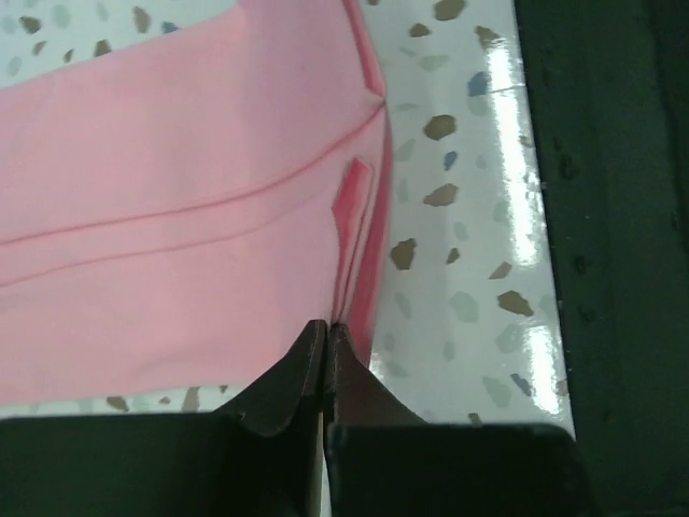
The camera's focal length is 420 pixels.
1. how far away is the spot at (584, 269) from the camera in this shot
227 millimetres
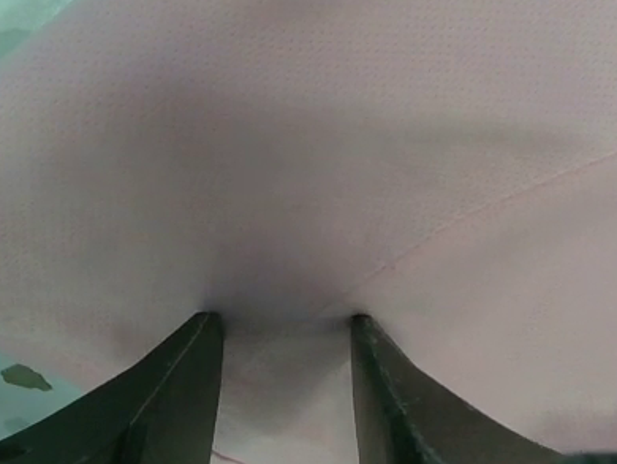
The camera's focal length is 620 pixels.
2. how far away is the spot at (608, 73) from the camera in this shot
128 millimetres
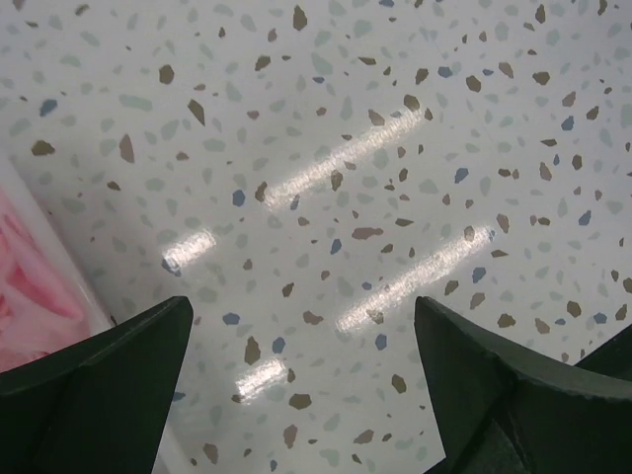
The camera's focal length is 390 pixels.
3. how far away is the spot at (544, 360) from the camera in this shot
86 millimetres
